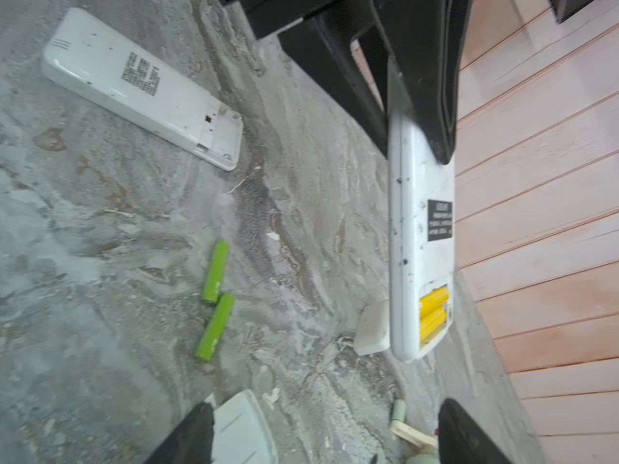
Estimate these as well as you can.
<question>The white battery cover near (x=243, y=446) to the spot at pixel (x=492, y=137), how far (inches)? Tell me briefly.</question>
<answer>Somewhere around 20.9 inches.</answer>
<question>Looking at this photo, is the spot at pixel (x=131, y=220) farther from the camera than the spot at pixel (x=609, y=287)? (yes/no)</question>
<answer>No.</answer>
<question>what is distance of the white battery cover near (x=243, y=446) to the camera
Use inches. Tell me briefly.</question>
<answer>It's about 7.9 inches away.</answer>
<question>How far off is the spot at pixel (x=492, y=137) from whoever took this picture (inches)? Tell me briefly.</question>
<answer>Around 20.2 inches.</answer>
